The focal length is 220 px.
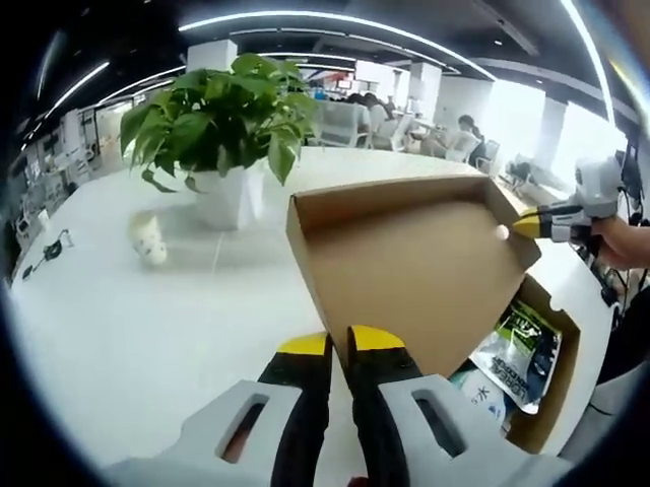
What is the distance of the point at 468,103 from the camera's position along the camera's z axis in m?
4.008

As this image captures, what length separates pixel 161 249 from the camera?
0.918ft

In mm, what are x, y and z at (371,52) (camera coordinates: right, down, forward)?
(1030, -5148, 4343)

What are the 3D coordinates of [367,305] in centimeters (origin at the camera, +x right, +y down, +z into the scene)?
(2.3, 5.0, 14.8)

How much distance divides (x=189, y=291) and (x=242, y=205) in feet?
0.568

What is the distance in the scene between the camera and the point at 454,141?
2.397 metres

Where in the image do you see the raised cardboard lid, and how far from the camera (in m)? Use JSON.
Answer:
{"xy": [406, 259], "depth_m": 0.176}

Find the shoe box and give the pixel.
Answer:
(569, 364)

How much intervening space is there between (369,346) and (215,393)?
195mm

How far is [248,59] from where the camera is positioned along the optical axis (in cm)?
18.8

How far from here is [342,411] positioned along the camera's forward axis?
6.44 inches

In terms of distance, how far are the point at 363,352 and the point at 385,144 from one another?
2.662 m

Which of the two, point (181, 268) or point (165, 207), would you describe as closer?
point (181, 268)

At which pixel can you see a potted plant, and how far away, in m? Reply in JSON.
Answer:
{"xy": [218, 122], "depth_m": 0.230}

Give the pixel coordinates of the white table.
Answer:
[122, 325]

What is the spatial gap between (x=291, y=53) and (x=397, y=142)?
4765 mm

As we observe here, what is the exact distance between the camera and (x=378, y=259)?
6.77 inches

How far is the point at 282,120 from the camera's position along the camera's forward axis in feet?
1.095

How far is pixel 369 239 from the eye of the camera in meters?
0.182

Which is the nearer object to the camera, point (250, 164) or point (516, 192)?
point (250, 164)

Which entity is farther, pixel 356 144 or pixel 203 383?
pixel 356 144
